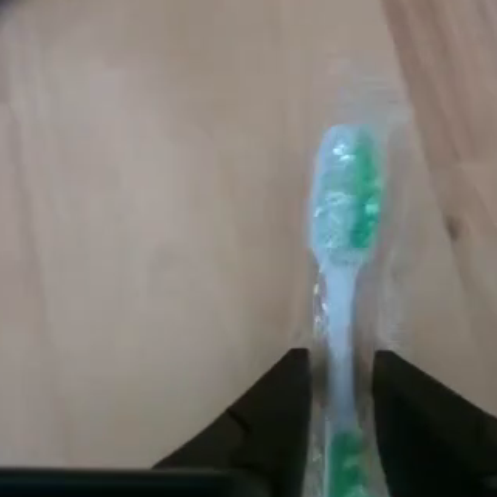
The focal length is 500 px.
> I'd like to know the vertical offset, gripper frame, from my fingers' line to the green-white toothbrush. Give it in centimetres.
up by 3.7
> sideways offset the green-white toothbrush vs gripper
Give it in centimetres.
right by 0.3
